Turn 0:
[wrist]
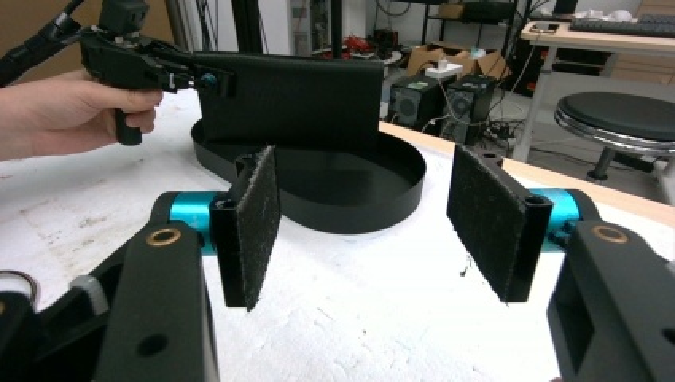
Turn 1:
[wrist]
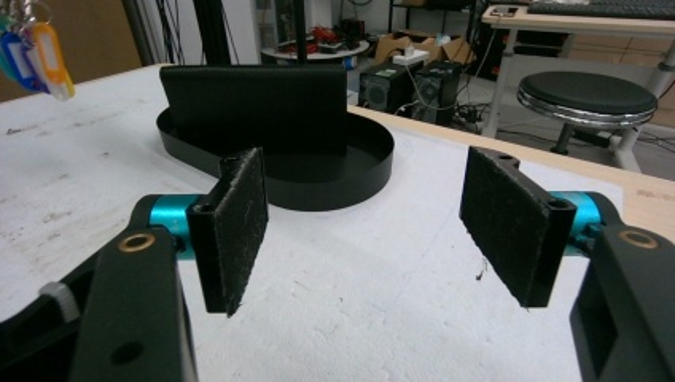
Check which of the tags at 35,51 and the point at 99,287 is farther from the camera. tags at 35,51
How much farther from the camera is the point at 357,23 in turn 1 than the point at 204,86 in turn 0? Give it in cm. 308.8
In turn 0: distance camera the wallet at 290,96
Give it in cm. 34.4
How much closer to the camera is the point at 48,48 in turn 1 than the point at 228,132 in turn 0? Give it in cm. 9.8
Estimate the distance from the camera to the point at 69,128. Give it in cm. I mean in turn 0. 32.7
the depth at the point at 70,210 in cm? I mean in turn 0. 32.7
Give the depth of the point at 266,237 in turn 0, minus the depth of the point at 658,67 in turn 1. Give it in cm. -121.6
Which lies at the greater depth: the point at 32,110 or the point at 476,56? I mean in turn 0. point at 476,56
